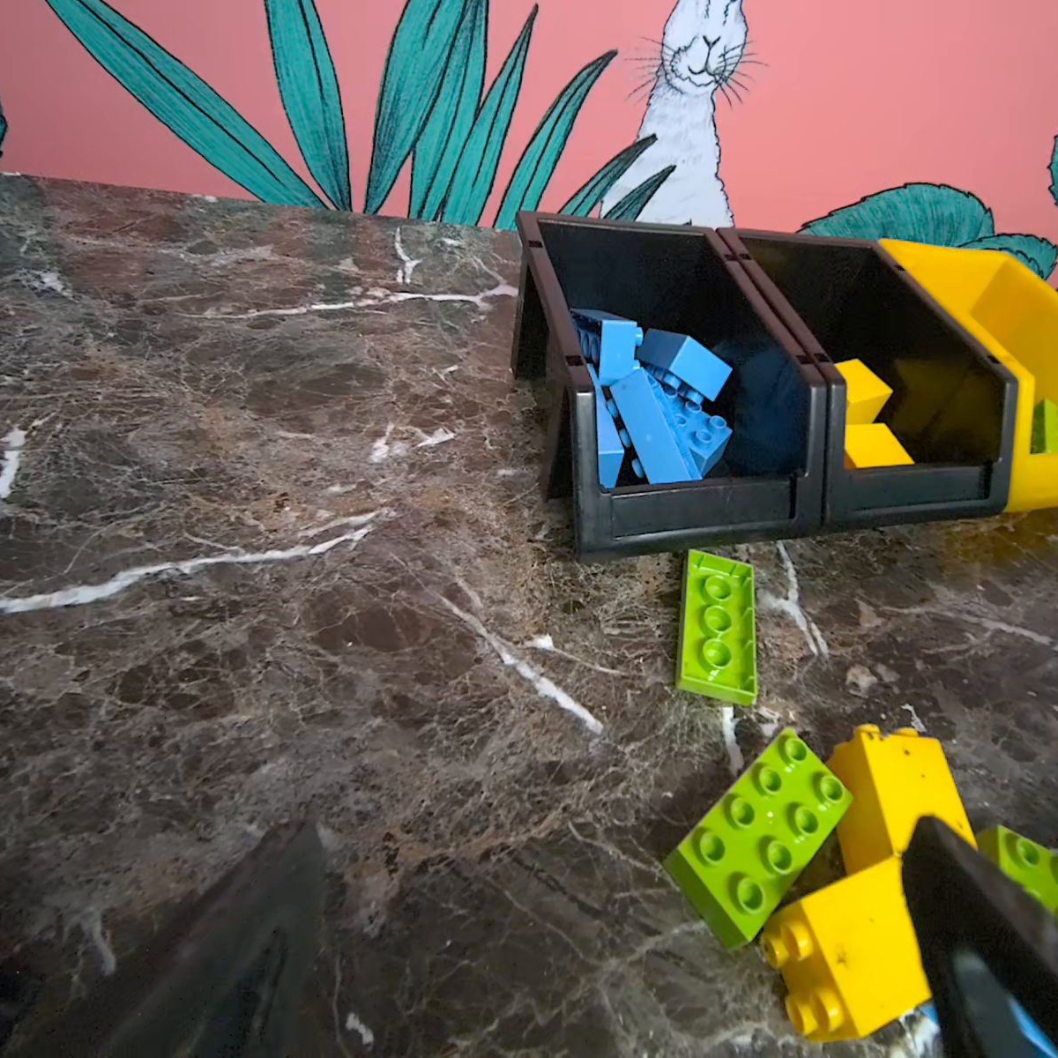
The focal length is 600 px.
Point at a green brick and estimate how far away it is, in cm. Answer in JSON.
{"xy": [738, 861], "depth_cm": 19.1}
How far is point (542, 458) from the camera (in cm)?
29.5
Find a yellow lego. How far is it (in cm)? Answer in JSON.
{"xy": [867, 391], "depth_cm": 35.8}
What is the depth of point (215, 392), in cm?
30.4
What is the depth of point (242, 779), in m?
0.20
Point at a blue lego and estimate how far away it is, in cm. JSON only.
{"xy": [608, 336], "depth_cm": 30.7}
